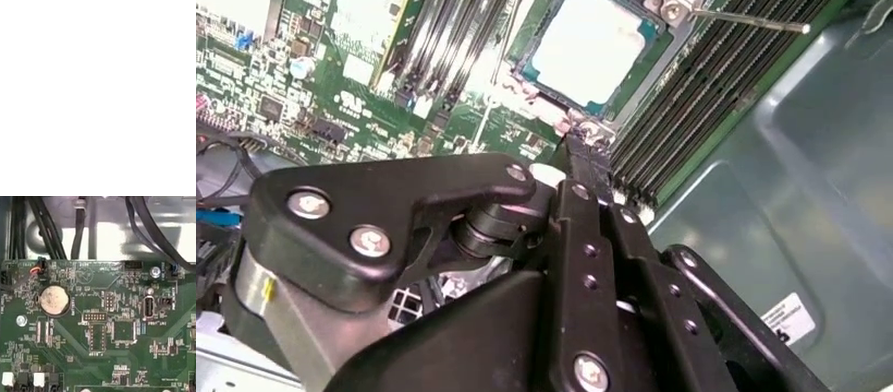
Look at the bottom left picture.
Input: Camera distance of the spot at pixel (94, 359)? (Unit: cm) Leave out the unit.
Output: 23.9
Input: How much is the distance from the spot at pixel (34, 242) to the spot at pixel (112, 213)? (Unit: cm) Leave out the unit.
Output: 6.4
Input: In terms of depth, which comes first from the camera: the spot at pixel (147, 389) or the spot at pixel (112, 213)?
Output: spot at pixel (147, 389)
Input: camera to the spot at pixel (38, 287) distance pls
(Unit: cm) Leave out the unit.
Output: 24.9
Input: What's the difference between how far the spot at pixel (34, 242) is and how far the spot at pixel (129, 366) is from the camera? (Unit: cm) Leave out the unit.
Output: 3.6
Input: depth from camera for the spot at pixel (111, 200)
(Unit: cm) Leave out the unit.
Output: 27.4
